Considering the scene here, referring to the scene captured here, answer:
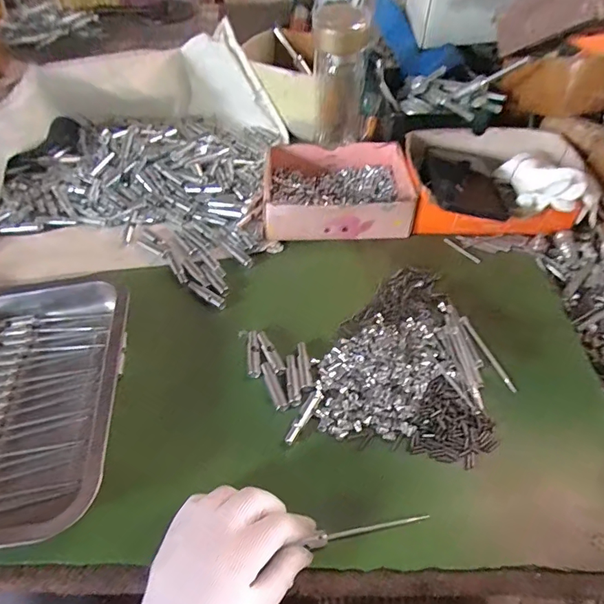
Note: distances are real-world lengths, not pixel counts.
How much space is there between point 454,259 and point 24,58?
1023 mm

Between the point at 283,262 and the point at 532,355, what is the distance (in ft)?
0.911

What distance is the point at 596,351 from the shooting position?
0.414 m

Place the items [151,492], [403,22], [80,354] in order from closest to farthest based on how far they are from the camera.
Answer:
[151,492]
[80,354]
[403,22]

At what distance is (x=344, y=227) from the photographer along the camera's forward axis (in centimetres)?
50.1

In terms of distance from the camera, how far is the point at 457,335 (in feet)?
1.388

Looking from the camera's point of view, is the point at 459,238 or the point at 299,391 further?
the point at 459,238

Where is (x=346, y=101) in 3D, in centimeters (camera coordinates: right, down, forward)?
(5.6, -25.3, 55.8)

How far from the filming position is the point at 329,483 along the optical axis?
0.338 metres

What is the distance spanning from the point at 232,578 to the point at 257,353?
0.672 feet

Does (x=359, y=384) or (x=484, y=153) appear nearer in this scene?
(x=359, y=384)

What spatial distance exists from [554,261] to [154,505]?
48.3cm

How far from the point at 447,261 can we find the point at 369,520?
0.303m

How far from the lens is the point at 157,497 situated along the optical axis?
0.331 metres

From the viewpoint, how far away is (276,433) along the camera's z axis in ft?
1.193

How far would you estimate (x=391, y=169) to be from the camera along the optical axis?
57.7cm

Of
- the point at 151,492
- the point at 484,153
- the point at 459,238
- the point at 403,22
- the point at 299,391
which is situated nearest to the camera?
the point at 151,492

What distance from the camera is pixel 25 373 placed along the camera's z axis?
0.413 metres

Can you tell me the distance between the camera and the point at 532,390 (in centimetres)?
38.1

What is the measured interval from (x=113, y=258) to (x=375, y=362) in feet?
1.088

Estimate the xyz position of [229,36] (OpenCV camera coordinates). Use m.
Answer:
(-0.104, -0.376, 0.630)

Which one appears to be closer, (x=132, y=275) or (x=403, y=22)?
(x=132, y=275)

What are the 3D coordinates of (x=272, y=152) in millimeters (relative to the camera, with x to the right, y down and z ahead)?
(-38, -193, 567)
